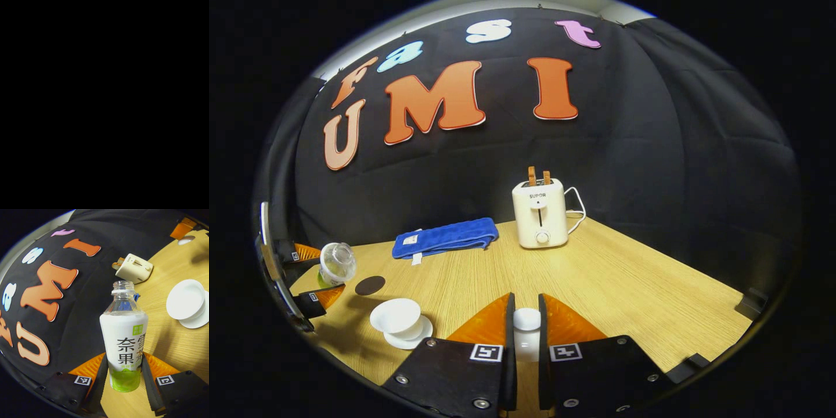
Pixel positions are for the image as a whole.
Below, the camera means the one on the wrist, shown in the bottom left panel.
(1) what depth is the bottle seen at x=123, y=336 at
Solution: 8.9 cm
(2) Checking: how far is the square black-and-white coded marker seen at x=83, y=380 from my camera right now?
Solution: 6.5 cm
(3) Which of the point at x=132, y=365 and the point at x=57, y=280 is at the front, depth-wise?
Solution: the point at x=132, y=365
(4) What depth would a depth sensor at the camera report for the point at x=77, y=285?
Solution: 50.4 cm
